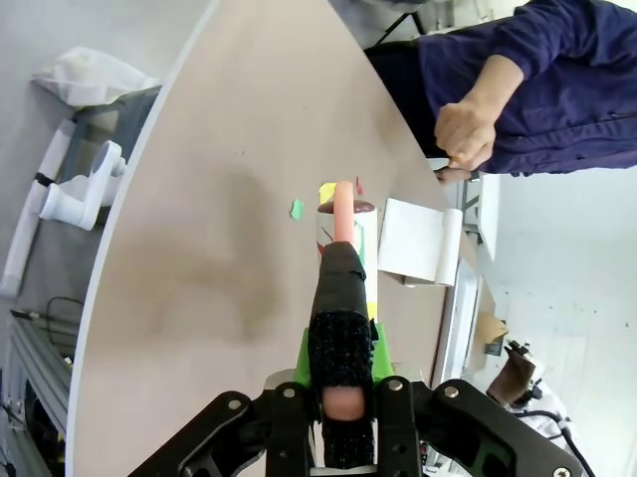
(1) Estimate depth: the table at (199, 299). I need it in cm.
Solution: approx. 23.9 cm
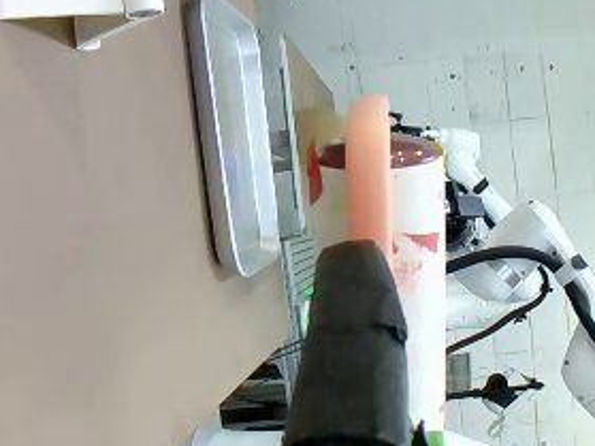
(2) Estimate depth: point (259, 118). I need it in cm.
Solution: approx. 122.2 cm
